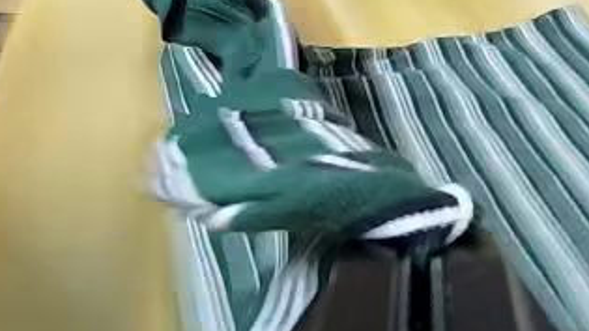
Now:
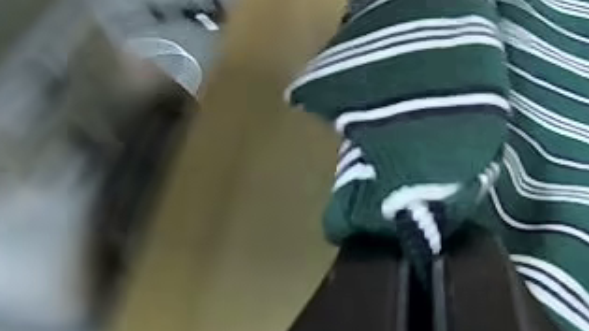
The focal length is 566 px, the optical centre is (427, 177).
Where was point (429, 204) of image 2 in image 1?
moved
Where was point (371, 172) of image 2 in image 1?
moved
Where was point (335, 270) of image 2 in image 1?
on the gripper
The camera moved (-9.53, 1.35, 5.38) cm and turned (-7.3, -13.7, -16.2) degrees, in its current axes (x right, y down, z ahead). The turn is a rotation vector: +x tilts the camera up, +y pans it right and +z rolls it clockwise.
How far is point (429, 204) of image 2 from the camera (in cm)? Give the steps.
Same point in image 1: it moved, so can't triangulate
Depth by eye ≈ 7.8 cm
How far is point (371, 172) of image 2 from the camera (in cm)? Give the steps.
Same point in image 1: it moved, so can't triangulate
Depth by eye ≈ 8.4 cm
